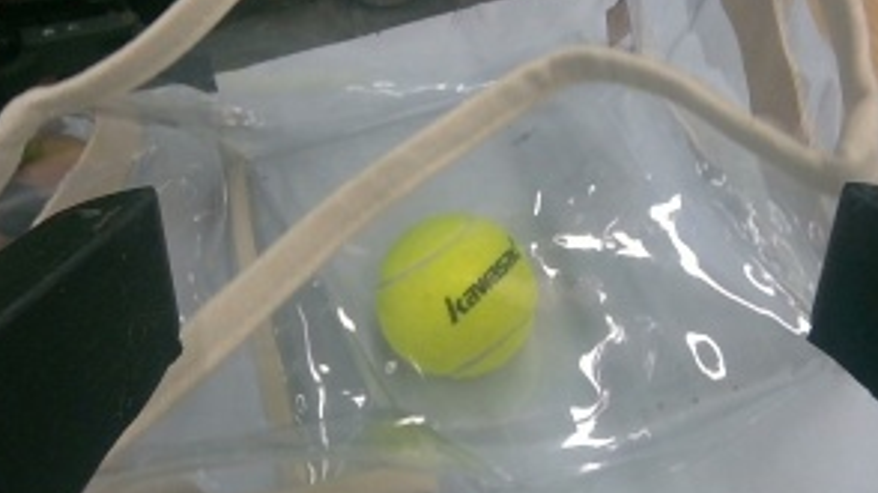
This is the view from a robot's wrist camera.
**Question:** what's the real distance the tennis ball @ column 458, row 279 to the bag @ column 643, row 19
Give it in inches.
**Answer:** ~7.7in.

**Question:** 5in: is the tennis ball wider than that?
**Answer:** No.

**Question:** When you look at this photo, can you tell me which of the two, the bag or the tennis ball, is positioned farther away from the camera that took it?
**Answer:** The bag.

